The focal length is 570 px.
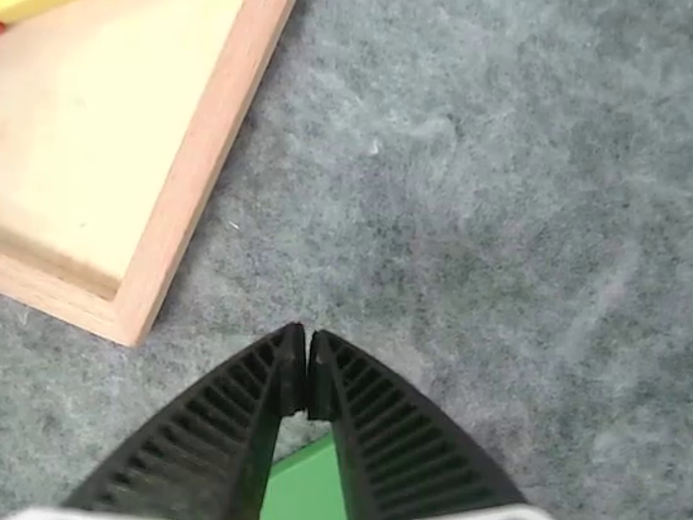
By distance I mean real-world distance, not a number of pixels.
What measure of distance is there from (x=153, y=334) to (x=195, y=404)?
6.0 cm

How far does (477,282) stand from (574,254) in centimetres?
2.6

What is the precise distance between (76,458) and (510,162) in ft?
0.46

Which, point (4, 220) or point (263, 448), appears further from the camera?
point (4, 220)

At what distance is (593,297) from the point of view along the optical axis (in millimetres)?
153

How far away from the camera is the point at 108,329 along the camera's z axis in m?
0.15

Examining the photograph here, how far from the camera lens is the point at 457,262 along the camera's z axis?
152 millimetres

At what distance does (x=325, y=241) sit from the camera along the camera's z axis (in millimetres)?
151

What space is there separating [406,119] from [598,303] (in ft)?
0.23

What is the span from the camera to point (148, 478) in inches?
3.29

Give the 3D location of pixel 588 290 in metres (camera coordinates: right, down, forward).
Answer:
(0.065, 0.008, 0.152)

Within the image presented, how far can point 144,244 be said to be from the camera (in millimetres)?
144

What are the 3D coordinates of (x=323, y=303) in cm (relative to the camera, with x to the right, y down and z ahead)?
(-0.6, 1.2, 15.3)

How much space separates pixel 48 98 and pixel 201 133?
4.0cm

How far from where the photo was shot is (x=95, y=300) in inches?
5.80

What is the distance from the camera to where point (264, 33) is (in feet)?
0.45

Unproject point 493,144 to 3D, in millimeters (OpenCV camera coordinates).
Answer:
(38, -30, 146)

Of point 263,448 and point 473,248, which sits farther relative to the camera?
point 473,248

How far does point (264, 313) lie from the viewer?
0.503 feet

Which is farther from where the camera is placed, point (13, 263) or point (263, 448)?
point (13, 263)

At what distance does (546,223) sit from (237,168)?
0.08 m
